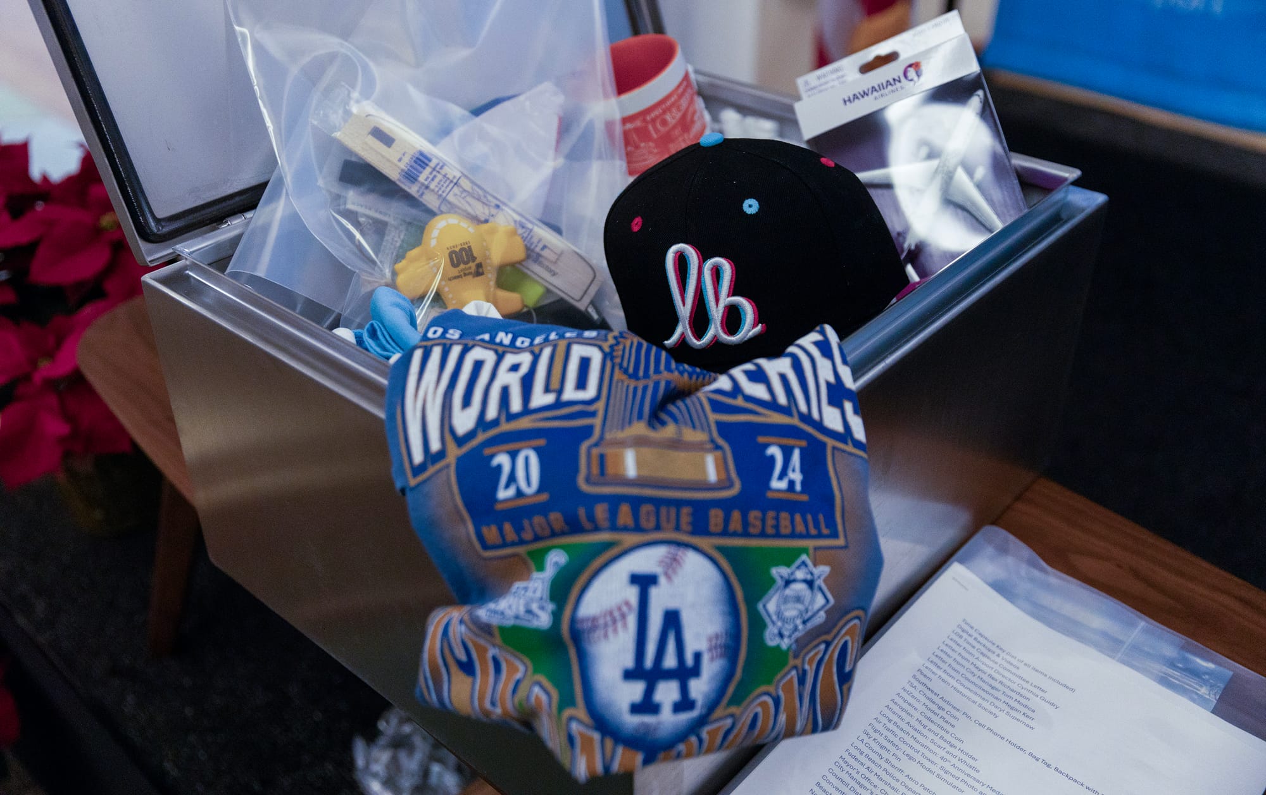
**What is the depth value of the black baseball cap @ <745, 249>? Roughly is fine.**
about 0.80 meters

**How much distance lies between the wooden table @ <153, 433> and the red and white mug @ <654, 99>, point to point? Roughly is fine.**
about 0.52 meters

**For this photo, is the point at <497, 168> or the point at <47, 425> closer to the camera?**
the point at <497, 168>

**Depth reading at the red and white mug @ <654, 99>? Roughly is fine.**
about 1.01 meters

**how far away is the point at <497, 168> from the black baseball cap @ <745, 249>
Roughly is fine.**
about 0.25 meters

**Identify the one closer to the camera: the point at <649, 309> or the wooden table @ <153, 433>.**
the point at <649, 309>

